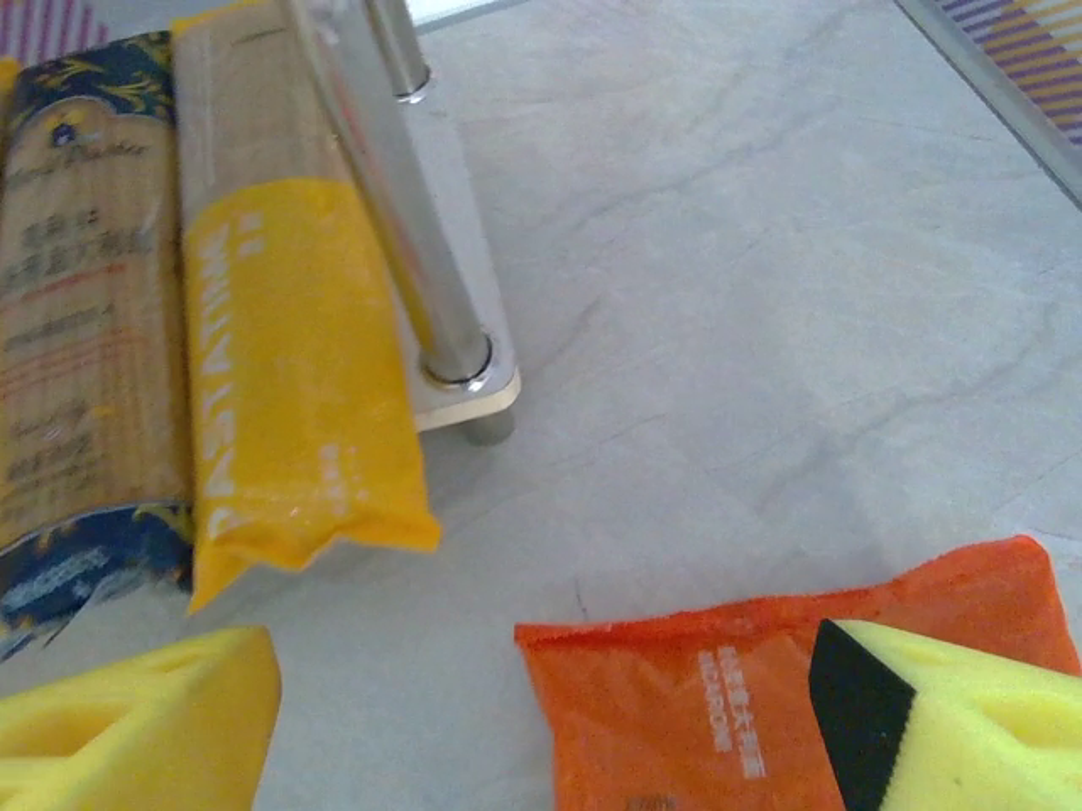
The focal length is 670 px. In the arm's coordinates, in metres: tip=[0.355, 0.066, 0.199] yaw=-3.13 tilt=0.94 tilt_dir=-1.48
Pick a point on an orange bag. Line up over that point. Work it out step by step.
Orange bag: pixel (682, 710)
Where the gripper would land: (590, 713)
Gap right in the picture ≈ 0.030 m
Gap up in the picture ≈ 0.000 m
Picture right, in the arm's axes = (cos(yaw), sin(yaw)) = (cos(-3.13), sin(-3.13)) = (-1.000, -0.012)
Picture up, in the arm's axes = (-sin(yaw), cos(yaw)) = (0.012, -1.000)
Move = gap right × picture right + gap up × picture up = 0.030 × (-1.000, -0.012) + 0.000 × (0.012, -1.000) = (-0.030, 0.000) m
New position = tip + move = (0.355, 0.066) + (-0.030, 0.000) = (0.325, 0.066) m
Distance to move = √((-0.030)² + 0.000²) = 0.030 m
Lined up before the move (within 0.02 m)? 0.030 ≥ 0.02, so no
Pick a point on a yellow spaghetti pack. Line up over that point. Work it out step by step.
Yellow spaghetti pack: pixel (306, 435)
Where the gripper would land: (590, 713)
Gap right in the picture ≈ -0.080 m
Gap up in the picture ≈ 0.075 m
Picture right, in the arm's axes = (cos(yaw), sin(yaw)) = (cos(-3.13), sin(-3.13)) = (-1.000, -0.012)
Picture up, in the arm's axes = (-sin(yaw), cos(yaw)) = (0.012, -1.000)
Move = gap right × picture right + gap up × picture up = -0.080 × (-1.000, -0.012) + 0.075 × (0.012, -1.000) = (0.081, -0.074) m
New position = tip + move = (0.355, 0.066) + (0.081, -0.074) = (0.436, -0.008) m
Distance to move = √(0.081² + (-0.074)²) = 0.110 m
Lined up before the move (within 0.02 m)? 0.110 ≥ 0.02, so no
